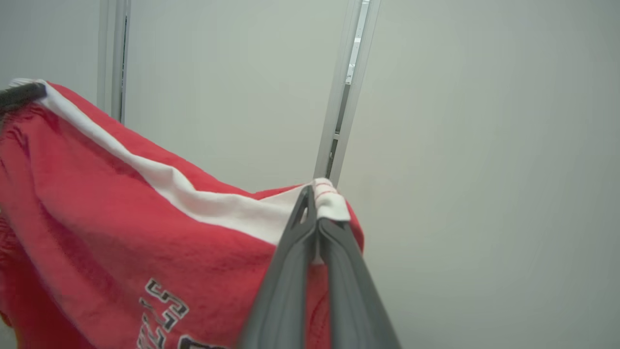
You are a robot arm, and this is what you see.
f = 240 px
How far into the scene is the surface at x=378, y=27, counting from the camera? 0.51 m
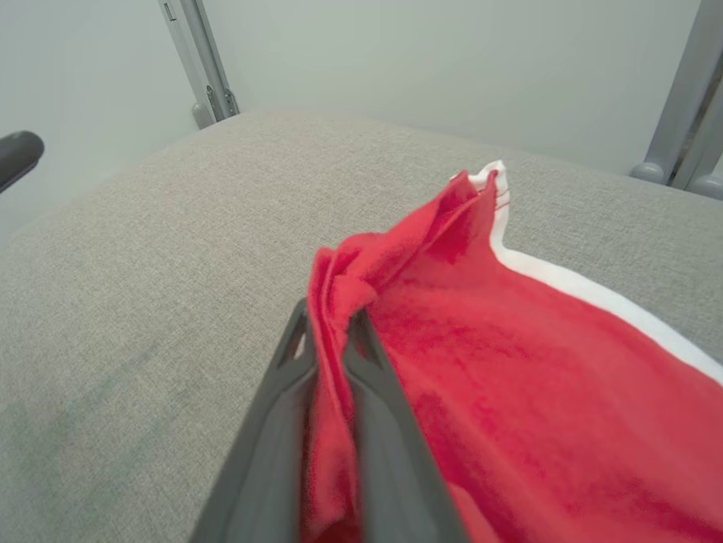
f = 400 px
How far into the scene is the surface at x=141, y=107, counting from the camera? 0.87 m
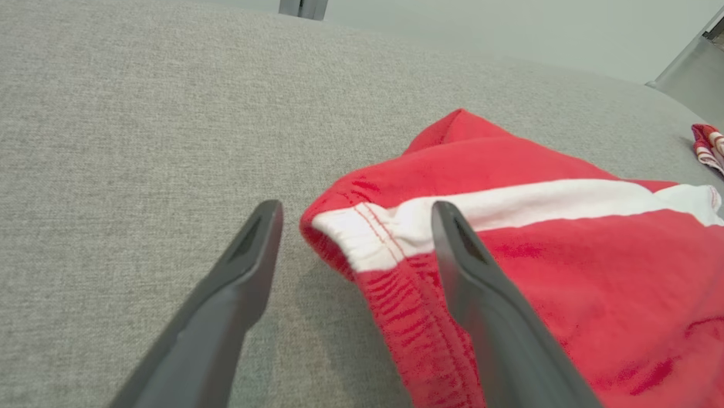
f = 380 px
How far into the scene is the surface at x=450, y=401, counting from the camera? 0.09 m
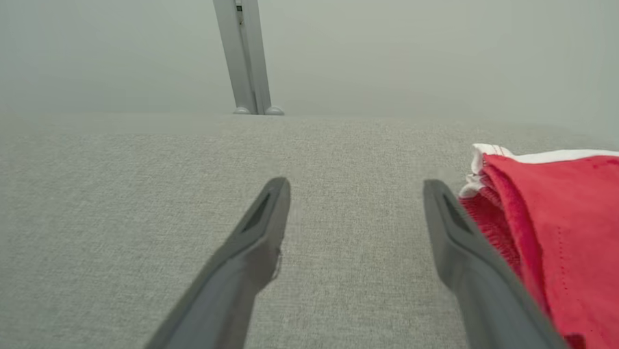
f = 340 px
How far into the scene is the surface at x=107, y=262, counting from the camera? 0.24 m
